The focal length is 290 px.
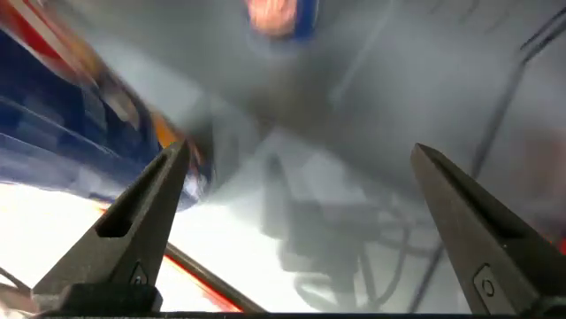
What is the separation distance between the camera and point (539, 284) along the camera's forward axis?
0.211 ft

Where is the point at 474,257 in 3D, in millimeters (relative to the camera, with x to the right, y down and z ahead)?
(54, 29, 83)

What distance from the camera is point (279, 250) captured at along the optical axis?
230 millimetres

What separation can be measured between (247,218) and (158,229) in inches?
5.99

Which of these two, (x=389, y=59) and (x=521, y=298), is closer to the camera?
(x=521, y=298)

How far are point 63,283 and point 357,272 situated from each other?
19.8cm

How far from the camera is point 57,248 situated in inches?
10.55

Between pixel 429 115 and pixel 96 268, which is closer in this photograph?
pixel 96 268

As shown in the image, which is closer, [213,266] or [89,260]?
[89,260]

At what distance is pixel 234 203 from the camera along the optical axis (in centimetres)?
24.5

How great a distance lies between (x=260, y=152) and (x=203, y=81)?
0.094m

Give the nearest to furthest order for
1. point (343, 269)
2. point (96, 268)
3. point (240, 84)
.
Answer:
point (96, 268) < point (343, 269) < point (240, 84)

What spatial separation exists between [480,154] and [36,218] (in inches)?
16.09

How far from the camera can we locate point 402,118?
26.5 centimetres

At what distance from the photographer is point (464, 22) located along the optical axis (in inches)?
9.75

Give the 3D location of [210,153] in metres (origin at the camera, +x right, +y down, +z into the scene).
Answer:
(-0.067, -0.002, 0.263)

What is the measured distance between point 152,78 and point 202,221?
0.157m

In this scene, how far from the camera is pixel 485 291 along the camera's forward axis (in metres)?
0.079

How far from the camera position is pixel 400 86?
27.7cm

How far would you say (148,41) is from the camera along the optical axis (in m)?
0.313

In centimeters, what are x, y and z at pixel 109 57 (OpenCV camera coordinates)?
(-18.9, -10.6, 31.1)

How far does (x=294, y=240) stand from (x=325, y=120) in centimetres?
11.1

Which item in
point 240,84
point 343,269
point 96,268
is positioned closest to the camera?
point 96,268
